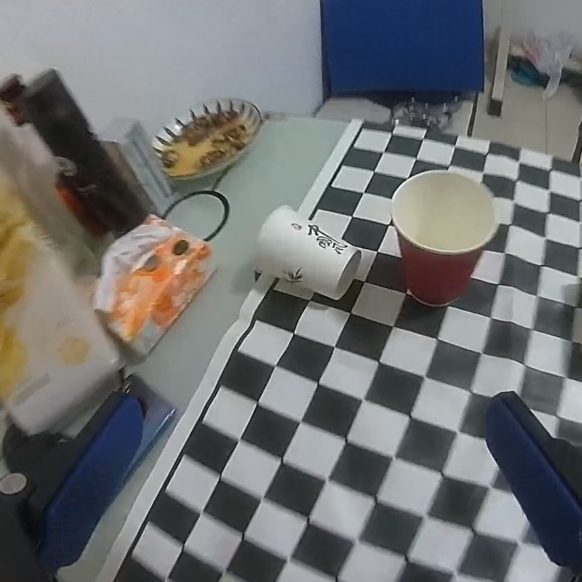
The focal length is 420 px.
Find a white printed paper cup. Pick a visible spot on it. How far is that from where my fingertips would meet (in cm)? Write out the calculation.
Where the fingertips would meet: pixel (309, 381), depth ≈ 13.1 cm
White printed paper cup: pixel (309, 253), depth ≈ 38.9 cm
Ahead = object depth - fingertip depth = 38.9 - 13.1 = 25.8 cm
Right of the fingertips ≈ -0.1 cm
Down from the fingertips ≈ -5.2 cm
Total distance = √(ahead² + right² + down²) = √(25.8² + (-0.1)² + (-5.2)²) = 26.3 cm
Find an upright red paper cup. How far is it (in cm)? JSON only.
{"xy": [442, 236], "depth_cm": 34.1}
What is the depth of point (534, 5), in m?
1.51
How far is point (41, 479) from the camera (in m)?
0.07
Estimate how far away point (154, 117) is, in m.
0.60
